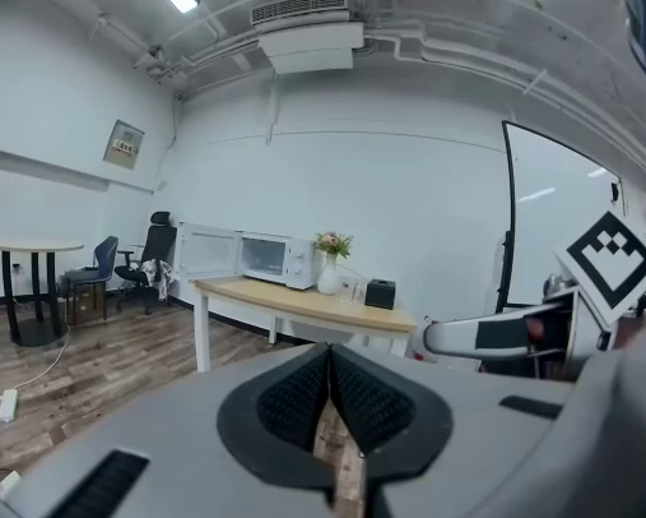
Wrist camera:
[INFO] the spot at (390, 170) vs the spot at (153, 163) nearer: The spot at (390, 170).
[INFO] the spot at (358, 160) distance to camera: 1.7 m.
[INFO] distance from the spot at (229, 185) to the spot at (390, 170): 1.7 m.
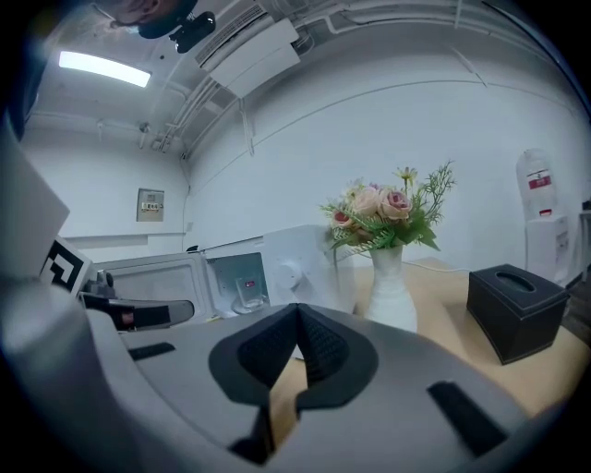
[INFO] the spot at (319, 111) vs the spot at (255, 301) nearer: The spot at (255, 301).
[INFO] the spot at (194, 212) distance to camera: 2.1 m.
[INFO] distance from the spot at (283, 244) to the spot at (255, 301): 0.3 m.
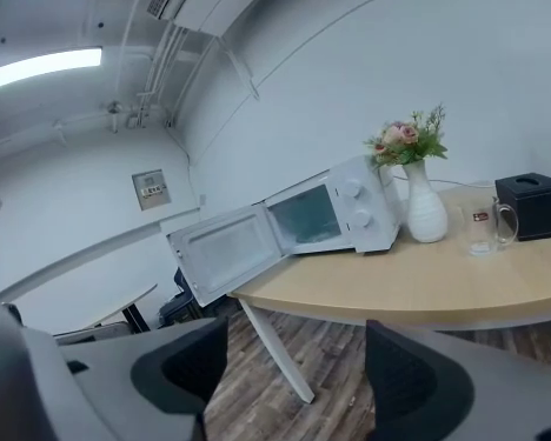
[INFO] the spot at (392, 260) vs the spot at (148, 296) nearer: The spot at (392, 260).
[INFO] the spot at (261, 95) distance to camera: 1.5 m.
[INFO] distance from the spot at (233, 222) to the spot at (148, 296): 2.4 m.
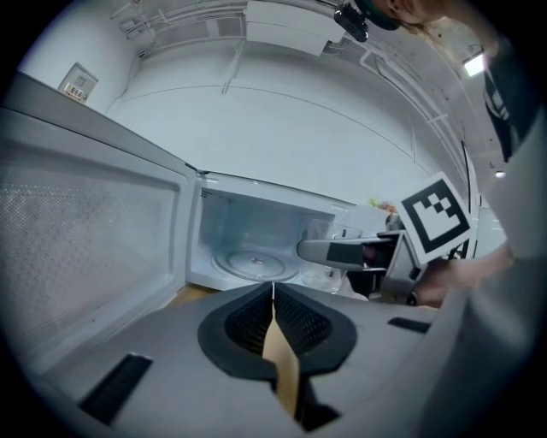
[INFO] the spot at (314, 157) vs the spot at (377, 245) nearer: The spot at (377, 245).
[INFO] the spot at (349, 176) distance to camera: 0.9 m.
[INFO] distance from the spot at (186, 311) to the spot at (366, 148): 1.7 m.
